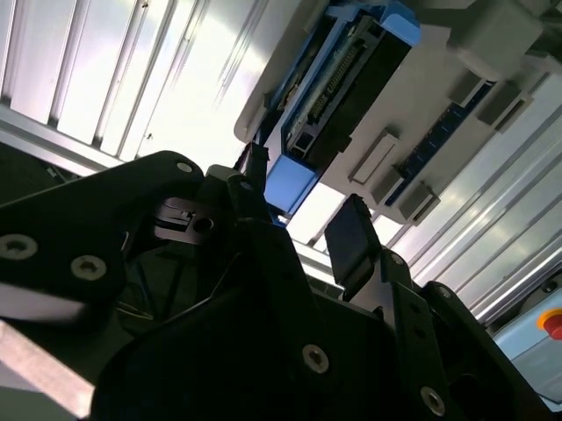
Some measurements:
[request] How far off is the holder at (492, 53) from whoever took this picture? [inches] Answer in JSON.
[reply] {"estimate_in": 6.1}
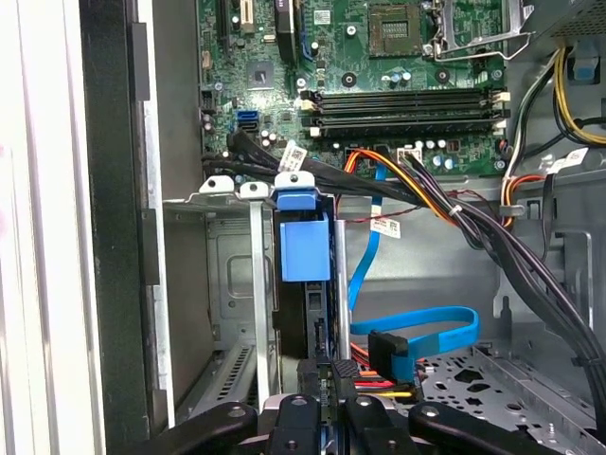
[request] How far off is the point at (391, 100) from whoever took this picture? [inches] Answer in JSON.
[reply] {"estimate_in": 11.7}
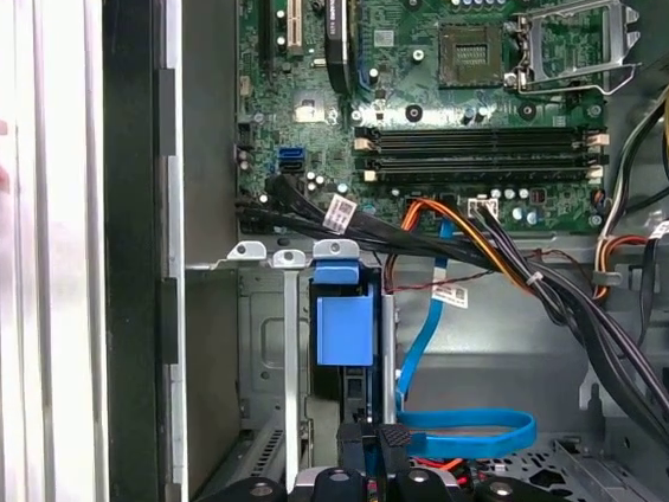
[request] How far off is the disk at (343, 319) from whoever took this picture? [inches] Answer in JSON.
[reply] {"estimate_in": 7.0}
